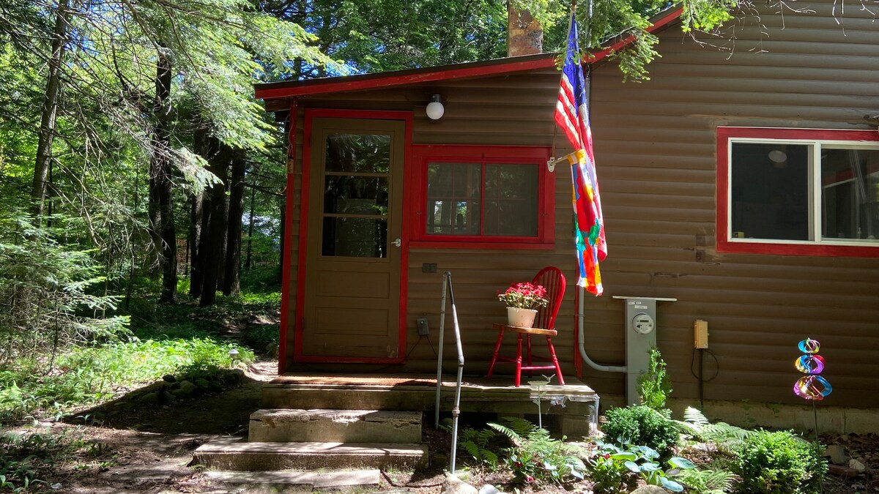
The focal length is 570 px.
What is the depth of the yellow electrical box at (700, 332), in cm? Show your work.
Edge pixels: (701, 319), (701, 349)
True size ≈ 27.0 cm
Size in the image = 349 - 319 = 30 px
Depth = focal length · true size / size in the image = 570 · 27.0 / 30 = 513.0 cm
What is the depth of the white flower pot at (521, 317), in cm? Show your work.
Edge pixels: (506, 308), (537, 311)
True size ≈ 25.3 cm
Size in the image = √((537 - 506)² + (311 - 308)²) = 31 px
Depth = focal length · true size / size in the image = 570 · 25.3 / 31 = 465.2 cm
